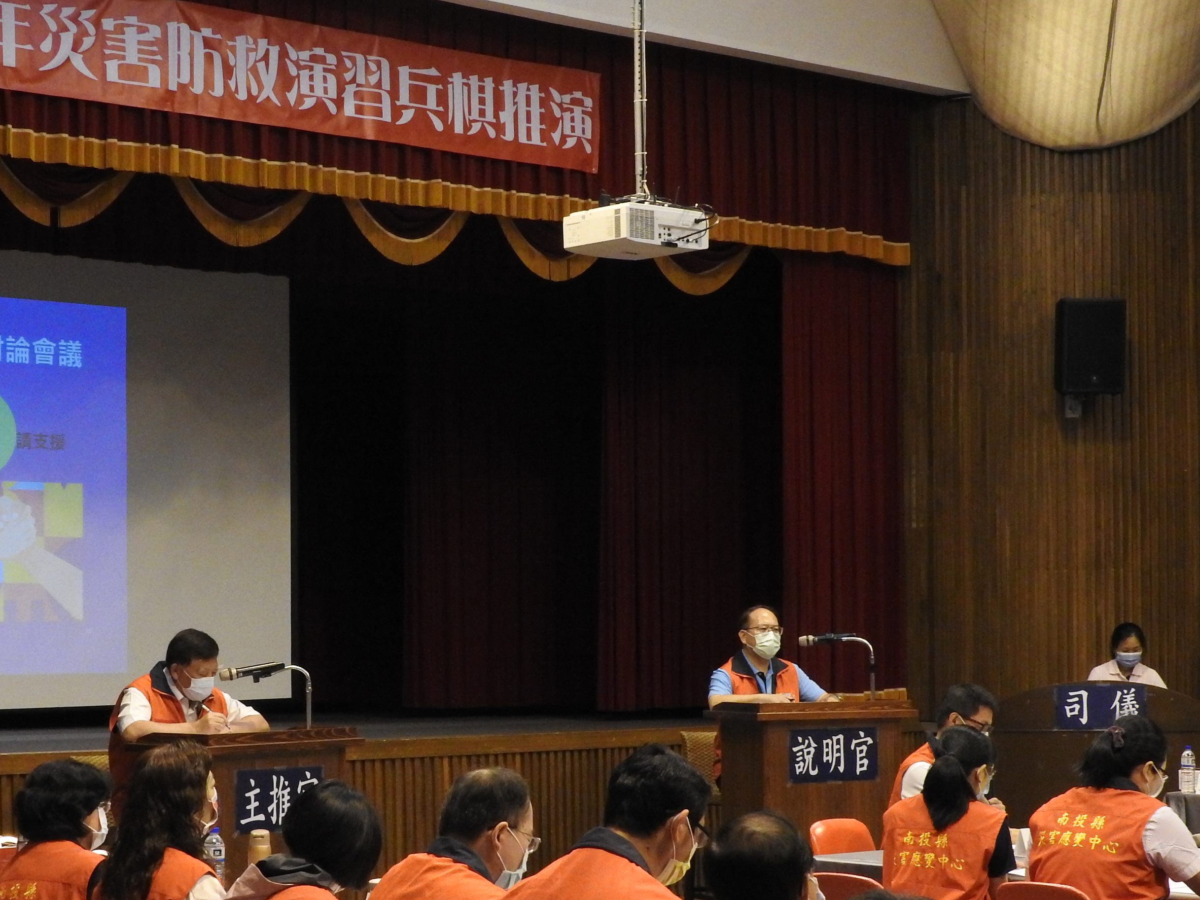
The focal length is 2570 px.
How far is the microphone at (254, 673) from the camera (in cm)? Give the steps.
Edge pixels: (218, 675), (289, 666)
Physical size parallel to the image plane ≈ 25.8 cm
Size in the image = √((289 - 218)² + (675 - 666)²) = 72 px
Depth = focal length · physical size / size in the image = 2570 · 25.8 / 72 = 920.9 cm
